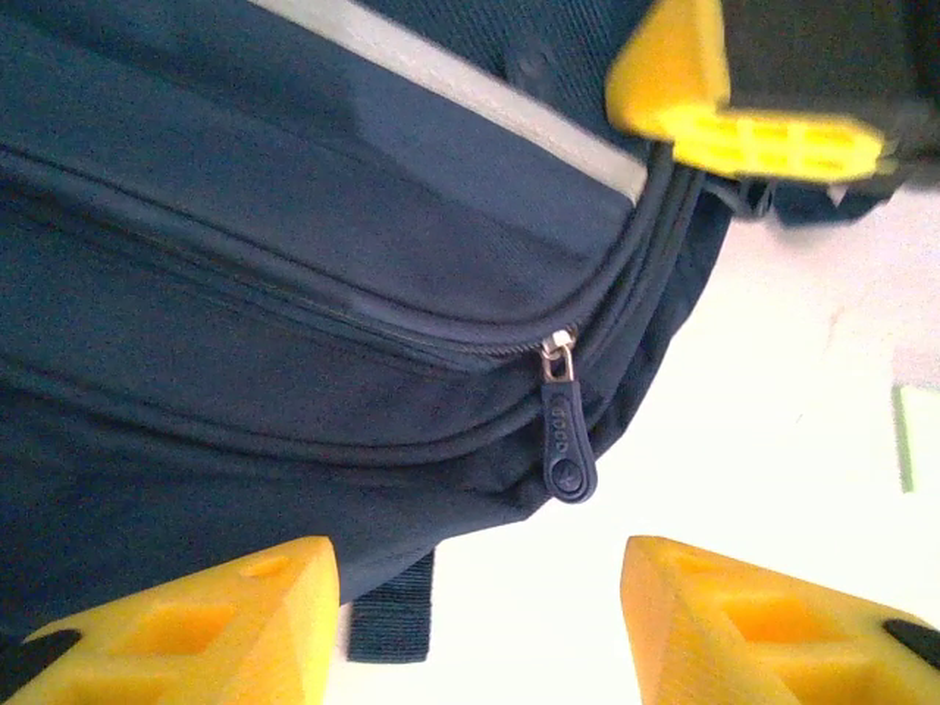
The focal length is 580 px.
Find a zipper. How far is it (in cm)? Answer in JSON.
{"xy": [569, 470], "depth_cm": 14.1}
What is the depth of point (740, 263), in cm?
26.3
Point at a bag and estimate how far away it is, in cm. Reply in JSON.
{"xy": [304, 231], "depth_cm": 11.3}
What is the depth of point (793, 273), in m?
0.274
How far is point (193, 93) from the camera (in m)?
0.108
